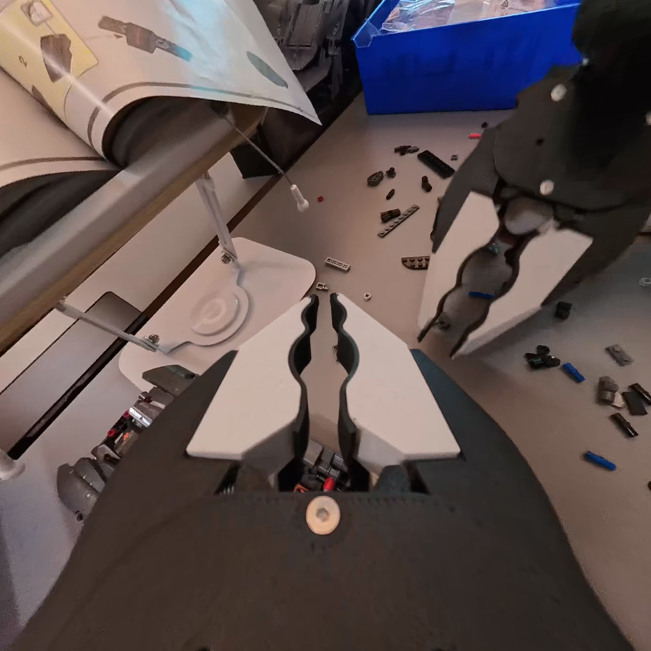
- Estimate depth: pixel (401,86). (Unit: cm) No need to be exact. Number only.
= 42
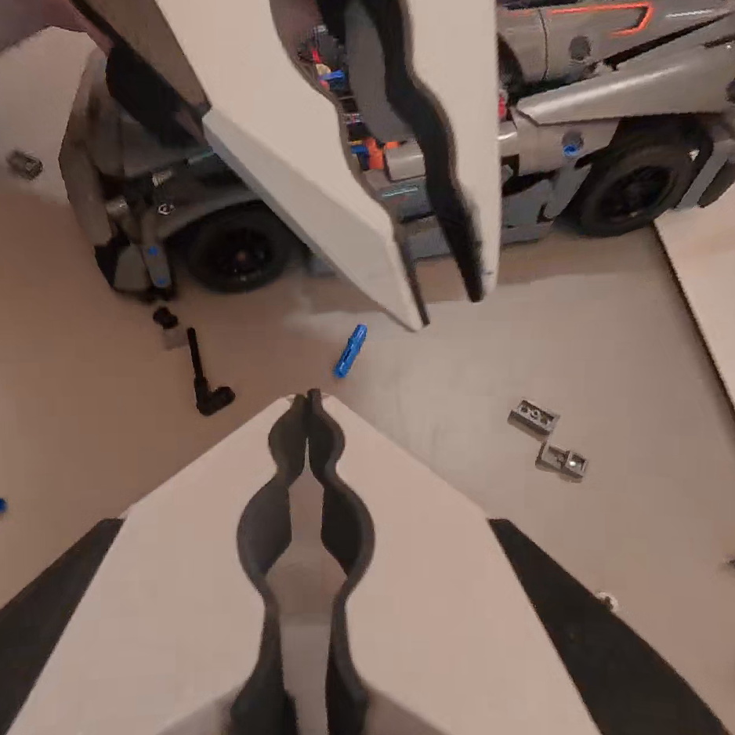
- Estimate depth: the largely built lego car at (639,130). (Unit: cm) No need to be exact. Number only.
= 27
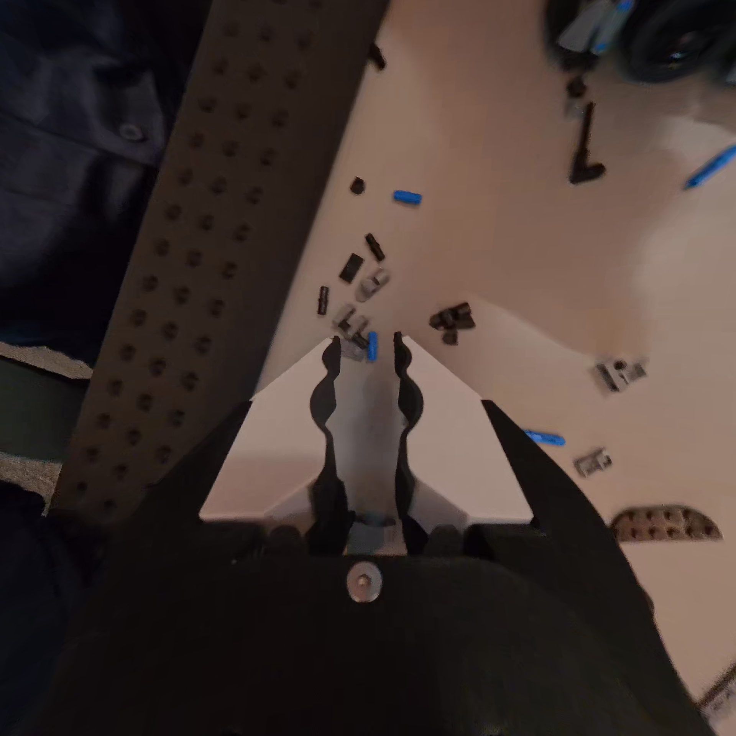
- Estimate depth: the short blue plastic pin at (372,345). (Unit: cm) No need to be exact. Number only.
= 17
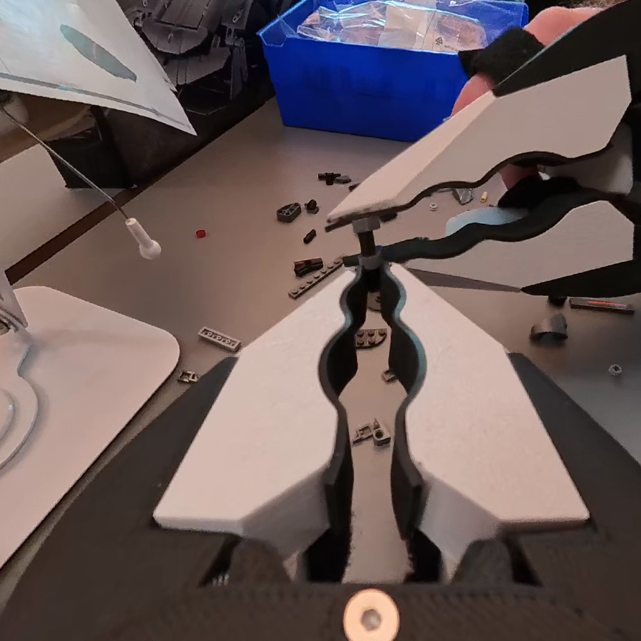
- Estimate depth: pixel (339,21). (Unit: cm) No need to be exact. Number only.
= 46
